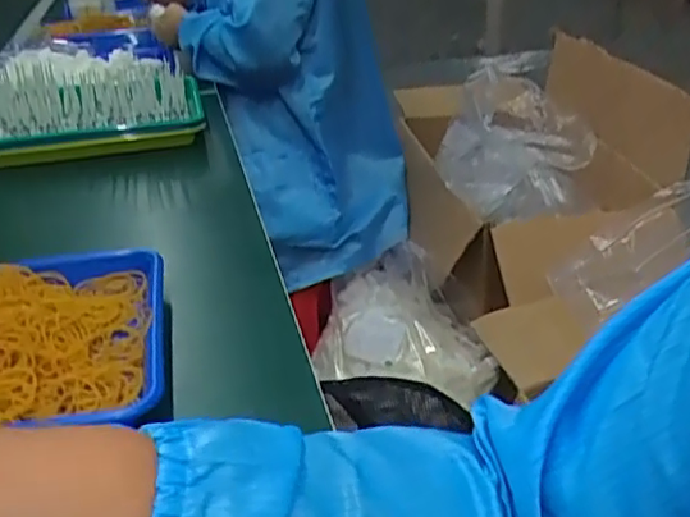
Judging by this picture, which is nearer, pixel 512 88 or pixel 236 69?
pixel 236 69

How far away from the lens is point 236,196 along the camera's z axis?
0.897 meters

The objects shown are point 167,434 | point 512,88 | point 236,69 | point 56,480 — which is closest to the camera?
point 56,480

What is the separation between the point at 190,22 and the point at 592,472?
0.949 m

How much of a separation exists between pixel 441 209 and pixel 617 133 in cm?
36.1

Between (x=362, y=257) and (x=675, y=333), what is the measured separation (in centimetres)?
114.0

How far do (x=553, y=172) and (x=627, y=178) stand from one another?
0.577 ft

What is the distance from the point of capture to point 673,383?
287 mm

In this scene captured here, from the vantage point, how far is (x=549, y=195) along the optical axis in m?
1.308

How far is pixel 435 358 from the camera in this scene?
1304 millimetres

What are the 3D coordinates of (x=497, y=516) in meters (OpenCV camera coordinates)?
(0.070, 0.120, 0.352)

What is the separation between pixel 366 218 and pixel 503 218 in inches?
10.08

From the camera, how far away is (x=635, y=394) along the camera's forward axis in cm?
30.4

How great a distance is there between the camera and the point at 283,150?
4.336 feet

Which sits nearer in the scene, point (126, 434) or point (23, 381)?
point (126, 434)

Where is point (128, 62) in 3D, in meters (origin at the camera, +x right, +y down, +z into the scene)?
(-0.348, -0.316, 1.188)

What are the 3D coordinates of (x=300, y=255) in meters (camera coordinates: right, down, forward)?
(-0.083, -0.006, 1.373)

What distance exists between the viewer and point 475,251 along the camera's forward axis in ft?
4.060

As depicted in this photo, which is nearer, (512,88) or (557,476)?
(557,476)

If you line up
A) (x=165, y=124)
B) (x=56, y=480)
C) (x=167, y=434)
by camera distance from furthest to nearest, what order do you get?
(x=165, y=124) > (x=167, y=434) > (x=56, y=480)

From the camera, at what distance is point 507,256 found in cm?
123.3

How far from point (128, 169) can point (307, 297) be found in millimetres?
548

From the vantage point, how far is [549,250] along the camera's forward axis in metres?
1.268
